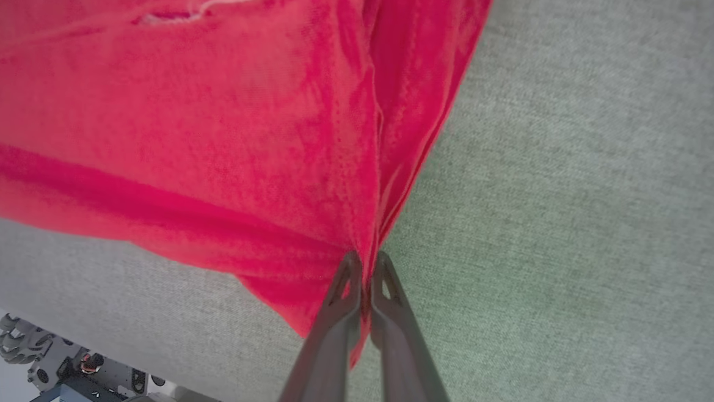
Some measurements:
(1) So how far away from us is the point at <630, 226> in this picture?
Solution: Approx. 0.097 m.
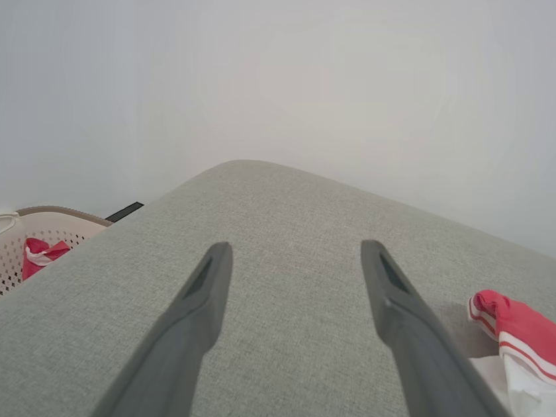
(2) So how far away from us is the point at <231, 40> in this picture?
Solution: Approx. 0.638 m.
